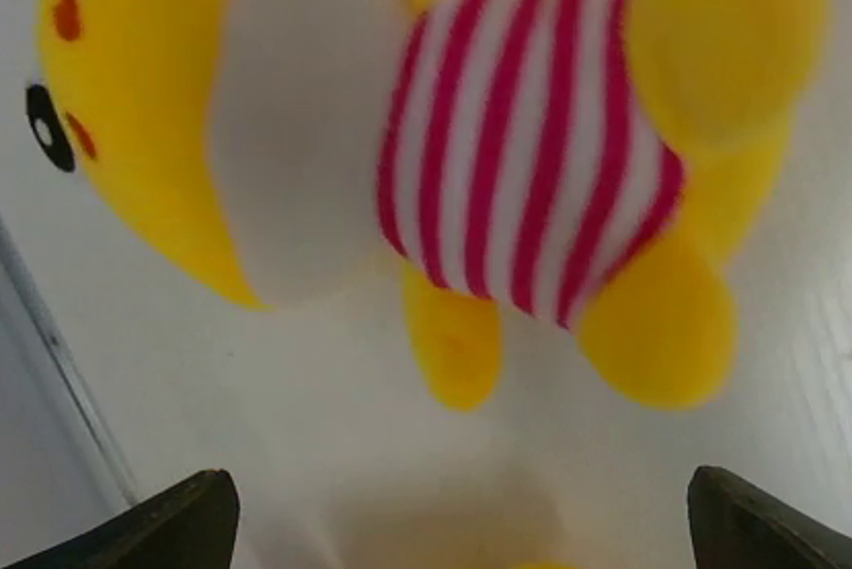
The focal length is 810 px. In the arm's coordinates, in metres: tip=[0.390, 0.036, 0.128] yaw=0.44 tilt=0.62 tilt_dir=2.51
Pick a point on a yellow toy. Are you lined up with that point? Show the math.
Yellow toy: at (563, 150)
Going straight down, the gripper lands at: (578, 340)
Offset right in the image ≈ 0.009 m
Offset up in the image ≈ 0.059 m
Image right, in the arm's axes = (cos(yaw), sin(yaw)) = (cos(0.44), sin(0.44)) = (0.905, 0.426)
Image up, in the arm's axes = (-sin(yaw), cos(yaw)) = (-0.426, 0.905)
Move = offset right · image right + offset up · image up = 0.009 · (0.905, 0.426) + 0.059 · (-0.426, 0.905) = (-0.017, 0.057) m
Goal = tip + move = (0.390, 0.036) + (-0.017, 0.057) = (0.373, 0.093) m
Distance to move = √((-0.017)² + 0.057²) = 0.059 m
Lined up (within 0.02 m)? 0.059 ≥ 0.02, so no
